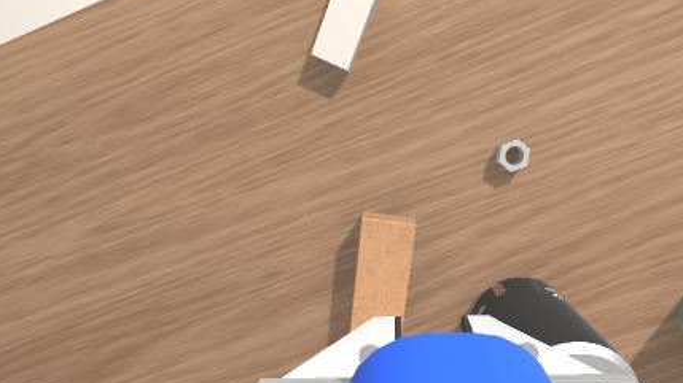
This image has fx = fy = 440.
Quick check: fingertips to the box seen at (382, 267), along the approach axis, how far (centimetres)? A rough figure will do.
14 centimetres
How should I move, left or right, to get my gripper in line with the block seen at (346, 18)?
left
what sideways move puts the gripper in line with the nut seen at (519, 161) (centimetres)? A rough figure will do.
right 7 centimetres
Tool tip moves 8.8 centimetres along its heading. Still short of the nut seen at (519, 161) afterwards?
yep
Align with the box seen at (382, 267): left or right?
left
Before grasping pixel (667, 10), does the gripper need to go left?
nope
